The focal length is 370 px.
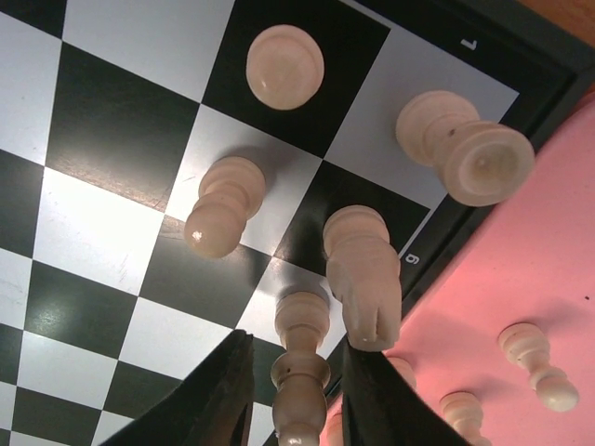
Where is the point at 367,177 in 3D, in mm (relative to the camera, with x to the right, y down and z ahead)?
(17, -11, 91)

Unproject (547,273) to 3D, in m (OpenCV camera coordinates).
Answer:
(0.083, 0.017, 0.121)

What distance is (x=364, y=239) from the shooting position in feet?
0.268

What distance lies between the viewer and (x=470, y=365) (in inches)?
5.61

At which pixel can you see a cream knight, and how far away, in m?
(364, 269), 0.071 m

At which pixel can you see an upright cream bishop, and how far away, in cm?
(302,366), 8.8 cm

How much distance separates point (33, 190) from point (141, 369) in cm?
7.0

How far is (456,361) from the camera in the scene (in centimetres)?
14.1

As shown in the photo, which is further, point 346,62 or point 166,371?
point 166,371

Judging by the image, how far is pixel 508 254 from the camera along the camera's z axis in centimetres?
11.7

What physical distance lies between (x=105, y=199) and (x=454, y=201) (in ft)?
0.301

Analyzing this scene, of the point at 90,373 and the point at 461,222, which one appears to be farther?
the point at 90,373

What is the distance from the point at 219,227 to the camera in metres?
0.070

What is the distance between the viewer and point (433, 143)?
2.72 inches

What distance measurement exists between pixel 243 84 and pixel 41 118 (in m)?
0.050

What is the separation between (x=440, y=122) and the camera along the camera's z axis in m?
0.071

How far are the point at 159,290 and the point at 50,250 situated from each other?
0.033 metres

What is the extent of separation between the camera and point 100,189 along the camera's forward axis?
0.311ft

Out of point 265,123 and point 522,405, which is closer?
point 265,123
